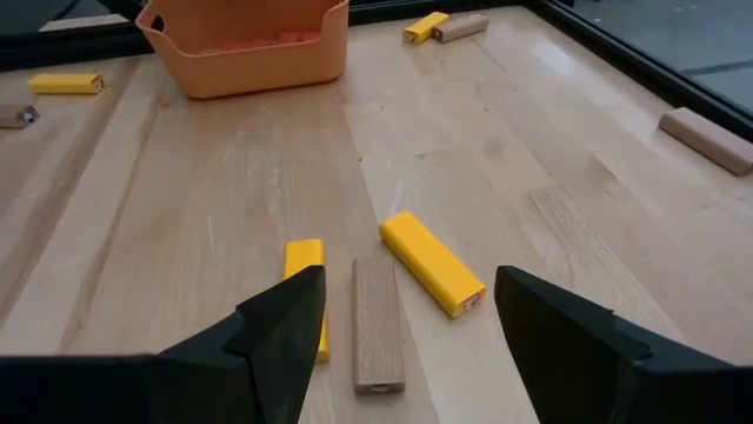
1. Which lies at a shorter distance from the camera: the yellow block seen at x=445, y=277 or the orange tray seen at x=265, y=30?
the yellow block
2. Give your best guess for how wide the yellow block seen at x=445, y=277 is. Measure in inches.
about 1.0 inches
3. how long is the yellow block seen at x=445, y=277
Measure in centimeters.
about 7.5 centimeters
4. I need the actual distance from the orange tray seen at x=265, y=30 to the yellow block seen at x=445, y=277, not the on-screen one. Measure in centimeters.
about 41.1 centimeters
